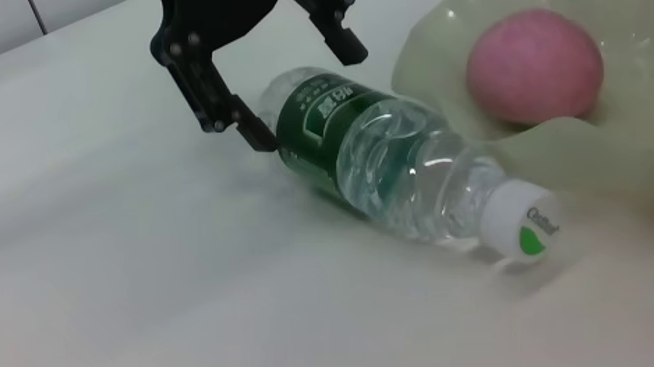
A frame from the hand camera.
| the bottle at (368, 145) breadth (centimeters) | 5.9 |
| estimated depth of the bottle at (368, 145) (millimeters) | 398 |
